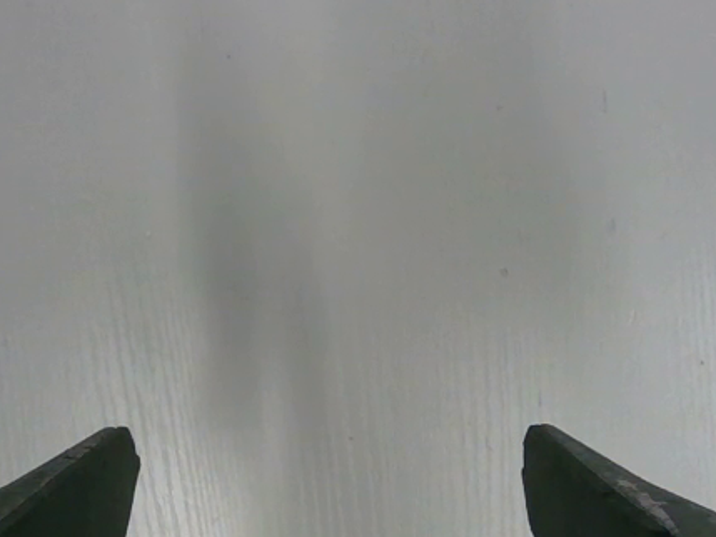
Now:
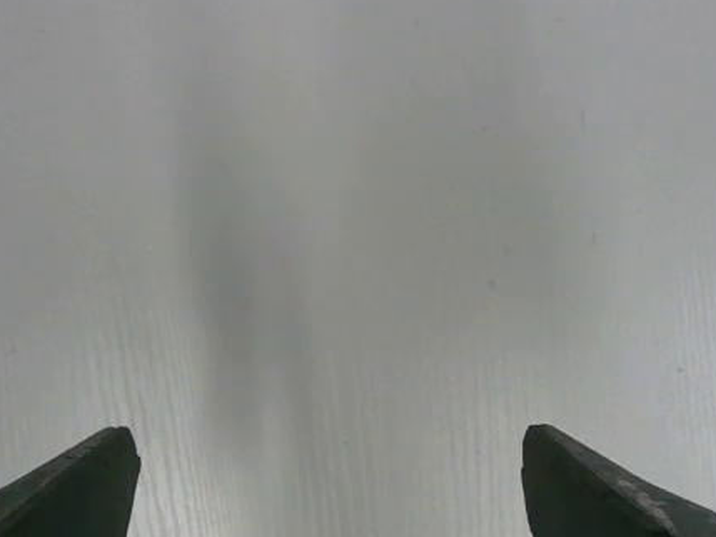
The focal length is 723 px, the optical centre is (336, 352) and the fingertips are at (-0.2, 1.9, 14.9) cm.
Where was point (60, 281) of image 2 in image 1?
[55, 270]
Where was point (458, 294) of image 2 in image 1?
[469, 283]
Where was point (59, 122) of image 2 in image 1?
[56, 104]
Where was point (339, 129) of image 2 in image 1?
[348, 109]
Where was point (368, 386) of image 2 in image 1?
[374, 380]
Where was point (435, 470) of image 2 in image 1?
[444, 467]
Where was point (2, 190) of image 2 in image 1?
out of view
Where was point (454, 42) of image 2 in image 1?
[469, 16]
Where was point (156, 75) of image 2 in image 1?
[158, 53]
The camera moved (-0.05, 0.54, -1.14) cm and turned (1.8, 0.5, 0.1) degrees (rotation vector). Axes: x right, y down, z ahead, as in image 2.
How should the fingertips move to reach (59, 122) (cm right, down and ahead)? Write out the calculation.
In image 1: (56, 104)
Lens distortion: small
With the camera's turn undone = (56, 104) rotated by (-1.8, -0.5, -0.1) degrees = (51, 129)
Parallax in x = 51 - 59 = -8 px, too small to triangulate
Depth by eye ≈ 25.7 cm
Right of the camera = (x - centre x) * depth / focal length = (59 - 336) * 25.7 / 723 = -9.8 cm
Down from the camera = (y - centre y) * depth / focal length = (122 - 352) * 25.7 / 723 = -8.2 cm
From the fingertips = (right, down, depth) - fingertips = (-9.8, -8.2, 25.7) - (-0.2, 1.9, 14.9) = (-9.6, -10.1, 10.8) cm
Between the fingers? no
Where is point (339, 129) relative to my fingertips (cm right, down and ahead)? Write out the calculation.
In image 1: (348, 109)
Lens distortion: small
With the camera's turn undone = (348, 109) rotated by (-1.8, -0.5, -0.1) degrees = (341, 134)
Parallax in y = 134 - 129 = 5 px, too small to triangulate
Depth by eye ≈ 26.4 cm
Right of the camera = (x - centre x) * depth / focal length = (339 - 336) * 26.4 / 723 = 0.1 cm
Down from the camera = (y - centre y) * depth / focal length = (129 - 352) * 26.4 / 723 = -8.1 cm
From the fingertips = (right, down, depth) - fingertips = (0.1, -8.1, 26.4) - (-0.2, 1.9, 14.9) = (0.3, -10.0, 11.5) cm
Between the fingers? no
